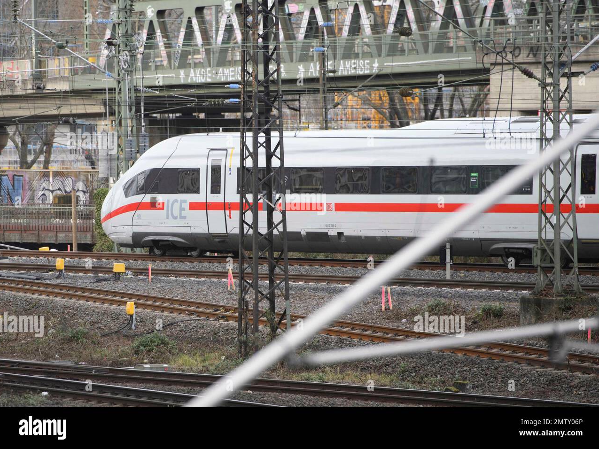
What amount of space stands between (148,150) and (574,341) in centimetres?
1380

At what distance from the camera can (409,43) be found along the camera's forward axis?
91.3 feet

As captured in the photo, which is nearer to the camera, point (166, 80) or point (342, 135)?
point (342, 135)

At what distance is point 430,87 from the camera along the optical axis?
2840cm

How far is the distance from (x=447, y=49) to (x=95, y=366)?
20.6 meters

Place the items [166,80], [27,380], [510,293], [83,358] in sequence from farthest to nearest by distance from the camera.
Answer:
[166,80] > [510,293] > [83,358] > [27,380]

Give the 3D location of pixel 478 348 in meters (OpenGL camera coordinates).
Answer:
(3.17, -2.21, -11.84)

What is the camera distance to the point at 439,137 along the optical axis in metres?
17.9

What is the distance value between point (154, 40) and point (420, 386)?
84.1 ft

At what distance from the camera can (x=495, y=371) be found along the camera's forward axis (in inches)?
430

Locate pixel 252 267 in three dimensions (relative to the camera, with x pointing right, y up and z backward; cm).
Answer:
(-88, -79, -1241)

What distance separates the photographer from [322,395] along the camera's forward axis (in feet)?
31.6

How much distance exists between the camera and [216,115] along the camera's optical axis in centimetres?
4260

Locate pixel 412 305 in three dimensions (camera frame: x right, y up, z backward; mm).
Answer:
(2475, -1789, -14636)

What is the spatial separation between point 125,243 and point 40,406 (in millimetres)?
13513

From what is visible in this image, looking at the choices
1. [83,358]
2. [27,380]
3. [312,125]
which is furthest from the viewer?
[312,125]

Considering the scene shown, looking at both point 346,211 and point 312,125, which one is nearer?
point 346,211

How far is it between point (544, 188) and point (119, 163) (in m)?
16.3

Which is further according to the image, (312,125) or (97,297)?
(312,125)

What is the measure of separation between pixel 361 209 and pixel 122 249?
10541 millimetres

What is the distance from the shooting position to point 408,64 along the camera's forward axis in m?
27.1

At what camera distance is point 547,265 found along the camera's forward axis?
46.5ft

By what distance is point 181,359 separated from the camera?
1239 cm
